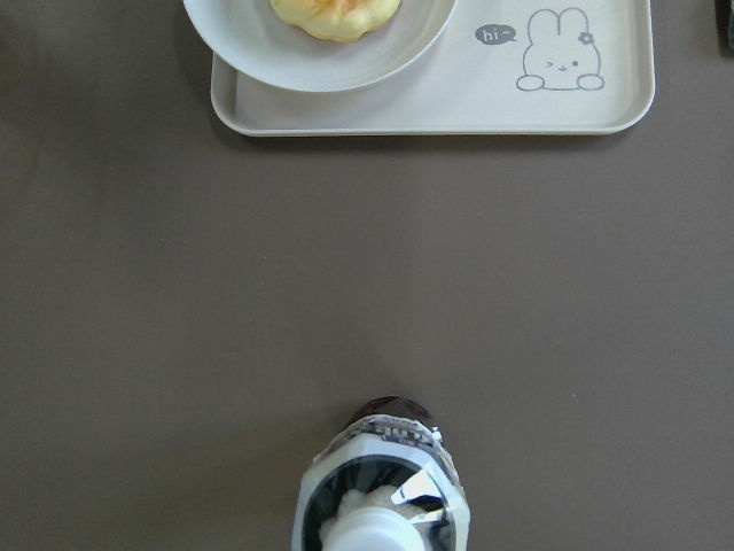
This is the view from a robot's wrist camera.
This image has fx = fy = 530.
The z-distance from the camera to the spot at (177, 390) is thirty-seven centimetres.
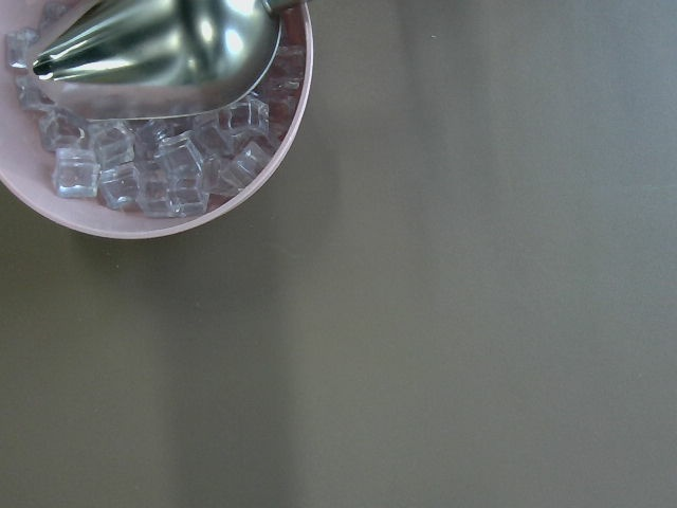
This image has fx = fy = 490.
The z-distance from the camera to the spot at (150, 330) is thirty-seven centimetres.
